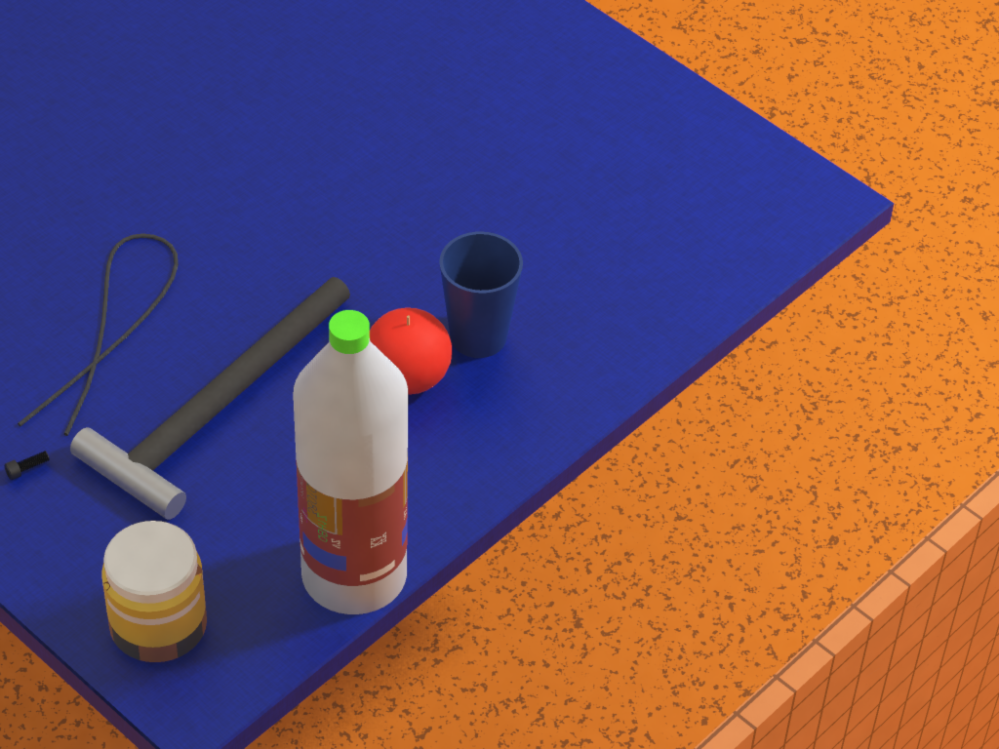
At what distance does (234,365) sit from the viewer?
90.67 inches

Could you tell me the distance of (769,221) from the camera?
2469mm

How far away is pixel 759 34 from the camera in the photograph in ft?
11.798

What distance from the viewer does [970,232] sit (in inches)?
132.49

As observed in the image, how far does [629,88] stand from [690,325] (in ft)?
1.025

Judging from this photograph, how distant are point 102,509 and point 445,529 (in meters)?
0.291

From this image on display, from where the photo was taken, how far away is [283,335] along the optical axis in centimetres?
232.8

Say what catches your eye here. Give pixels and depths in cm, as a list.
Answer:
- jar (154, 591): 205.6 cm
- bolt (24, 464): 224.2 cm

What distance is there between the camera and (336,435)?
1988 millimetres

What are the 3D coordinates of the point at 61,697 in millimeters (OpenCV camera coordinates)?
(-478, 353, 2869)

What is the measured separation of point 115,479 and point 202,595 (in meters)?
0.173

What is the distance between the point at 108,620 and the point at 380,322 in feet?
1.195

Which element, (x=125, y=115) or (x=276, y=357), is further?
(x=125, y=115)

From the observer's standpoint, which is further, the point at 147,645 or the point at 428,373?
the point at 428,373

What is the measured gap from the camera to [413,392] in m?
2.295

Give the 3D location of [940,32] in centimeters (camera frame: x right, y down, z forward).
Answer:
(60.7, -47.0, 361.0)

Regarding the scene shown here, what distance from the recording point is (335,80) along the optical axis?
2576 mm

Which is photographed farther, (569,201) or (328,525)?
(569,201)
